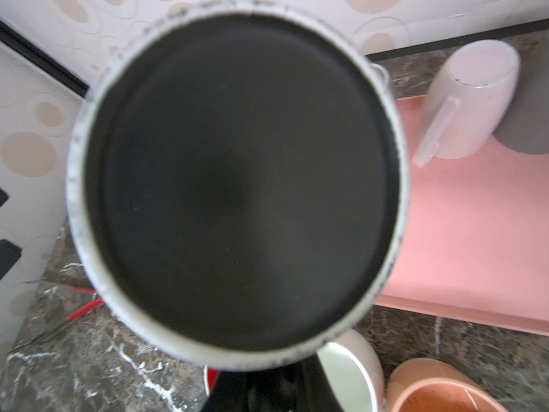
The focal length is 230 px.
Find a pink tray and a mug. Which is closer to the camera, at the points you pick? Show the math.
Pink tray: pixel (499, 261), depth ≈ 24.6 cm
Mug: pixel (472, 88), depth ≈ 21.6 cm
Depths: 21.6 < 24.6
Answer: mug
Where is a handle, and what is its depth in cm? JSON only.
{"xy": [428, 143], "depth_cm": 25.9}
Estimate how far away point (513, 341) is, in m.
0.226
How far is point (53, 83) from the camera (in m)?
0.617
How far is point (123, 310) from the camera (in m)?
0.045
